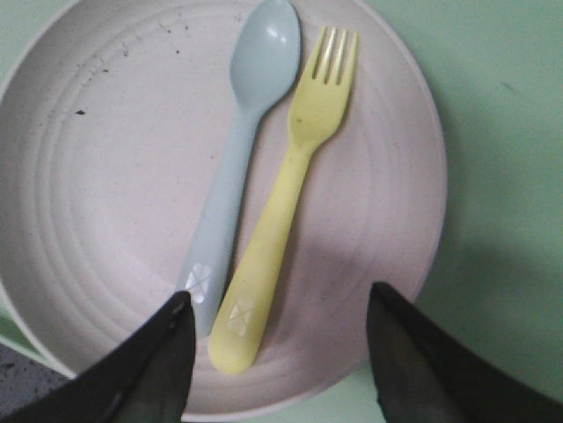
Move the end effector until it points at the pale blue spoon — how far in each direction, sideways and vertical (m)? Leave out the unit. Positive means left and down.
[0.010, -0.060]
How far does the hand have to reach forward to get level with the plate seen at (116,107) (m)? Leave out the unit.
0.115
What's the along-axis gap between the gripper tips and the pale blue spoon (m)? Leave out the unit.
0.115
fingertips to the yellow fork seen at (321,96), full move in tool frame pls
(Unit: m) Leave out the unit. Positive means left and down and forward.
[-0.016, -0.046, 0.108]
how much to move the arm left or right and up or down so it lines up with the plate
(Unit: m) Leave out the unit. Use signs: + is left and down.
[0.082, -0.039]
